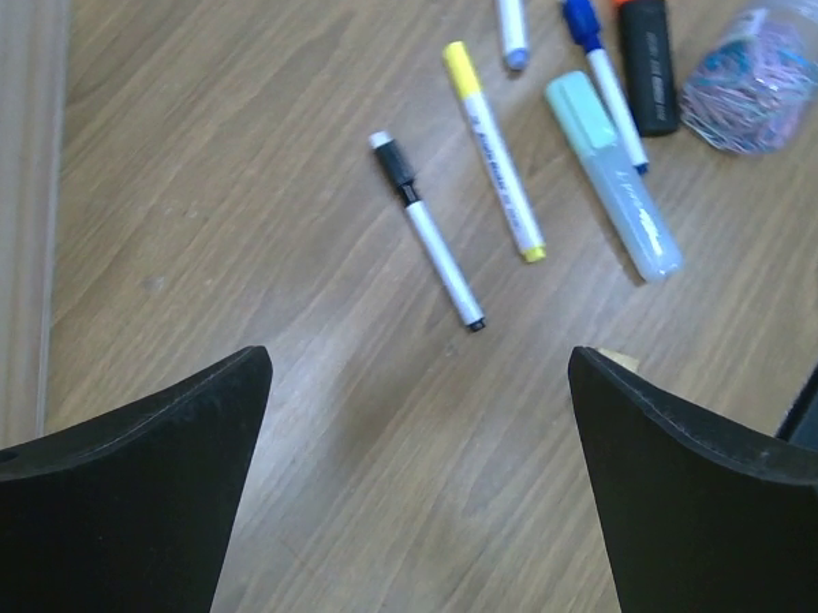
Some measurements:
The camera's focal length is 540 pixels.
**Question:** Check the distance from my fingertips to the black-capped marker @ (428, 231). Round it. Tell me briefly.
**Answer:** Straight-line range from the fingertips to the black-capped marker @ (428, 231): 0.13 meters.

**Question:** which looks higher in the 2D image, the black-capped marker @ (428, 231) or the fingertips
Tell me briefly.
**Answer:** In the 2D image, the black-capped marker @ (428, 231) appears higher than the fingertips.

